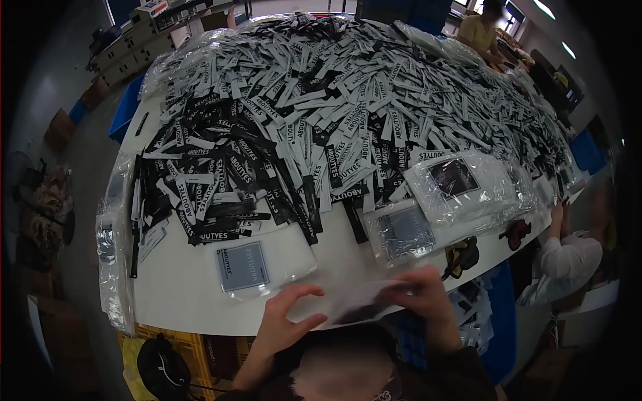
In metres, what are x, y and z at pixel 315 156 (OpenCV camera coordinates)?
(-0.005, -0.100, 0.468)

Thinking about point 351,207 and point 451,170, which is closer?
point 451,170

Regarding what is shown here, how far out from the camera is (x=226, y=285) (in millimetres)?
358

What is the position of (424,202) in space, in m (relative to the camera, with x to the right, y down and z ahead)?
(0.201, 0.005, 0.348)

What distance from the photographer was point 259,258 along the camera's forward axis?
38.1cm

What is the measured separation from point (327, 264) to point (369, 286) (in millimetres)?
97

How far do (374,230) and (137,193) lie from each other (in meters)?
0.60

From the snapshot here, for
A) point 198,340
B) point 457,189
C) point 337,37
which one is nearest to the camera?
point 457,189

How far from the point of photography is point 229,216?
1.325 ft

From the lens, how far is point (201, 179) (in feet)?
1.37

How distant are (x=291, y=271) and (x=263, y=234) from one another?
0.09m

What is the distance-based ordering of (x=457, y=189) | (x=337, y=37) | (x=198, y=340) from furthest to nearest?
(x=337, y=37), (x=198, y=340), (x=457, y=189)

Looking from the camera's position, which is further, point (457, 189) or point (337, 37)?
point (337, 37)

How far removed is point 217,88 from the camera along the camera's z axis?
18.29 inches

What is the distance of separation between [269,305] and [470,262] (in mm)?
458

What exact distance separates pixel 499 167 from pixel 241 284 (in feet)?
2.04

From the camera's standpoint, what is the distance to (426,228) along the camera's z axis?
13.99 inches

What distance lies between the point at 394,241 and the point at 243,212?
0.31m

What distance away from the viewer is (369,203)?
0.41m

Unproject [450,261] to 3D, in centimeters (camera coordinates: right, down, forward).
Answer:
(30.7, 14.4, 38.4)

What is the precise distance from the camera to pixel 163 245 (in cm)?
37.7

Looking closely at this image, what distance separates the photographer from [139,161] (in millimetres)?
418

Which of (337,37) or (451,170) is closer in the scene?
(451,170)
